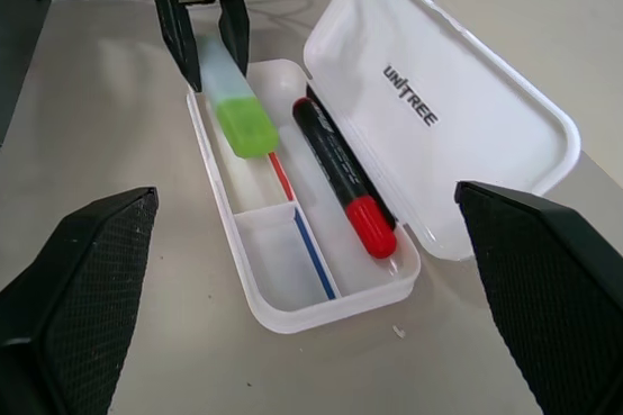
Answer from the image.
Prompt: the bright green cap located at [246, 132], width
Measure in m. Roughly is fine.
Response: Roughly 0.03 metres.

